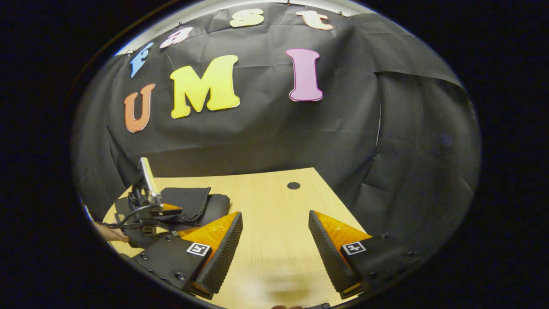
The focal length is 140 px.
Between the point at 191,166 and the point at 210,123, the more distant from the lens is the point at 191,166.
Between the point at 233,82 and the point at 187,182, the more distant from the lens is the point at 187,182.
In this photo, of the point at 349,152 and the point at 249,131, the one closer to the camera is the point at 249,131.
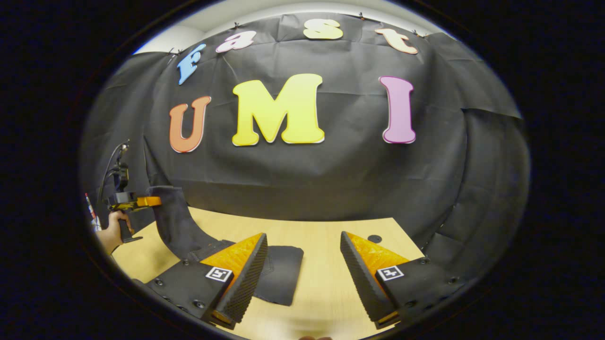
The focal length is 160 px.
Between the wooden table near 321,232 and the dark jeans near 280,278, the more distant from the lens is the wooden table.
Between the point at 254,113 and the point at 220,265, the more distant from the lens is the point at 254,113.
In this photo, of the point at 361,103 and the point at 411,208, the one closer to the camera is the point at 361,103.
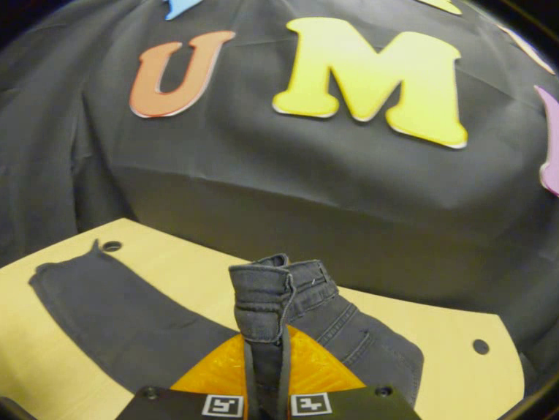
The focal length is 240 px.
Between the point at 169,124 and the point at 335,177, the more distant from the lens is the point at 169,124.
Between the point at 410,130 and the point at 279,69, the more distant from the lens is the point at 279,69.
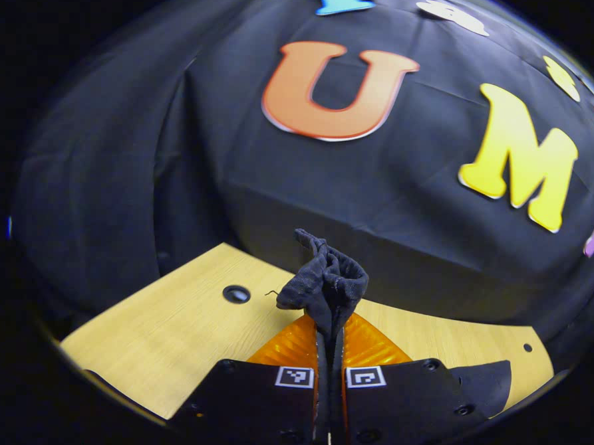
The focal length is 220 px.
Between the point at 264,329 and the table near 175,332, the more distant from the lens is the point at 264,329.
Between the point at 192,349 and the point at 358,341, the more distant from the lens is the point at 192,349.
